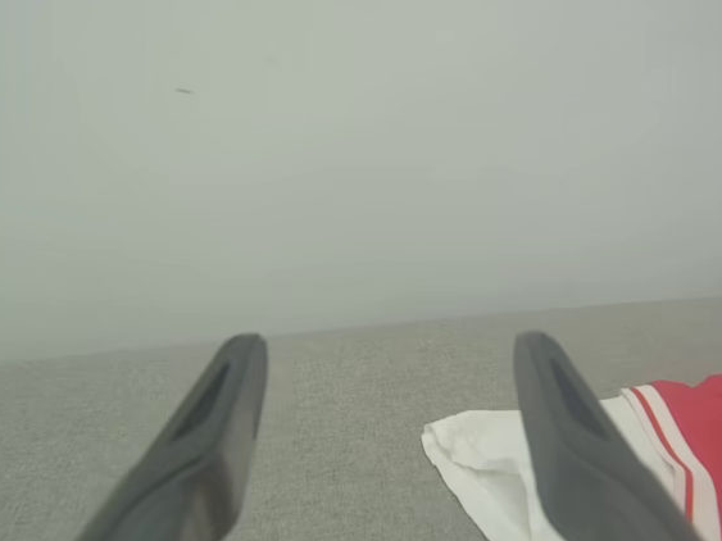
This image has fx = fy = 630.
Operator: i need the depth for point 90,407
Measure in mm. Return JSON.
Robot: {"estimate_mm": 397}
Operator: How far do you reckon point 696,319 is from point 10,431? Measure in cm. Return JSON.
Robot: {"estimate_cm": 47.0}
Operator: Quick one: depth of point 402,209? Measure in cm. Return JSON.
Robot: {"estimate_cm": 61.1}
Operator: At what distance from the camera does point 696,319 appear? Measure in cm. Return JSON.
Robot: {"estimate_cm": 45.5}
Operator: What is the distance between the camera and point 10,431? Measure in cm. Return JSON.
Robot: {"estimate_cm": 37.6}
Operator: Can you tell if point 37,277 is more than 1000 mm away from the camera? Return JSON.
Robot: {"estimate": false}
